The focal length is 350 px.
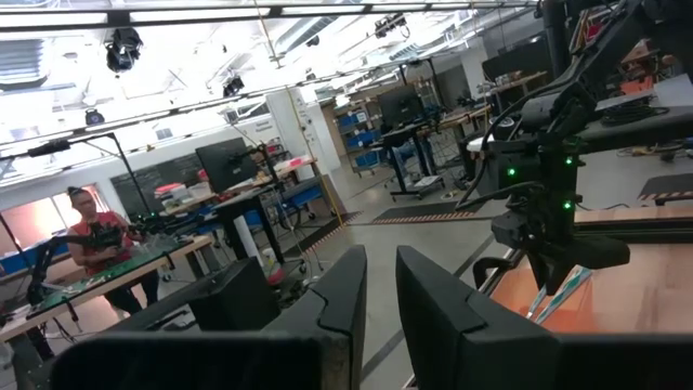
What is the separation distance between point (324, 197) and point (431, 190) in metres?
1.66

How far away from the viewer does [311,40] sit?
544.5 centimetres

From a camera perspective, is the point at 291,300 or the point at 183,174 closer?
the point at 291,300

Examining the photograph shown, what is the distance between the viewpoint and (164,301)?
2.47 m

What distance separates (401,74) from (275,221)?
327.9 cm

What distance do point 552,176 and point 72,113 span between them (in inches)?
197.35

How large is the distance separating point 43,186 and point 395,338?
3516 millimetres

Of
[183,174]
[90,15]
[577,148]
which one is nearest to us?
[577,148]

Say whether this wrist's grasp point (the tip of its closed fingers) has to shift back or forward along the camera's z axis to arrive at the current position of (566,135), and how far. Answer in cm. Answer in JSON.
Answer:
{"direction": "forward", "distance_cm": 33.9}

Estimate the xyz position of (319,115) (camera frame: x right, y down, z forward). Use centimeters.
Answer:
(-47.8, -133.5, 566.0)

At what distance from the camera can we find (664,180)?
2696 millimetres

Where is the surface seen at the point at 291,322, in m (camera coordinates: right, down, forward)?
(-0.010, 0.022, 0.061)

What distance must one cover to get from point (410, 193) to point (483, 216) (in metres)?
1.66

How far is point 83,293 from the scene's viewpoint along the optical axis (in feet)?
7.29

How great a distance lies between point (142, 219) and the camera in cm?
306.8

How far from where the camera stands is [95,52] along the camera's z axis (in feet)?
11.88

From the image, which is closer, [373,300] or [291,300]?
[373,300]

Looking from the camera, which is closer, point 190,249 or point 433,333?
point 433,333

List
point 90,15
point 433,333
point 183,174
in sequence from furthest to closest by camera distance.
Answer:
point 183,174 → point 90,15 → point 433,333

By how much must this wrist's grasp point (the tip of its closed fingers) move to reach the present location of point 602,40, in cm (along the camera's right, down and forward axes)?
(32.2, -22.6, 34.6)

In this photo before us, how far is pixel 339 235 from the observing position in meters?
4.50

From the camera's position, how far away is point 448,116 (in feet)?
17.63

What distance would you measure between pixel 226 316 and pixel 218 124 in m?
3.55

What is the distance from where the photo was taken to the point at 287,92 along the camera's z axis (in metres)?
5.47

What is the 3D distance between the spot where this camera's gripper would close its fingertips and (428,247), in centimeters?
322.0

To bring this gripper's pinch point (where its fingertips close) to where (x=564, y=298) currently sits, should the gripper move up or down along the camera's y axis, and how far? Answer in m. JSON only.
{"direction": "down", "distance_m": 0.125}

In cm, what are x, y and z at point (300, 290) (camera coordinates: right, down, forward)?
(-44.8, 84.3, 319.7)
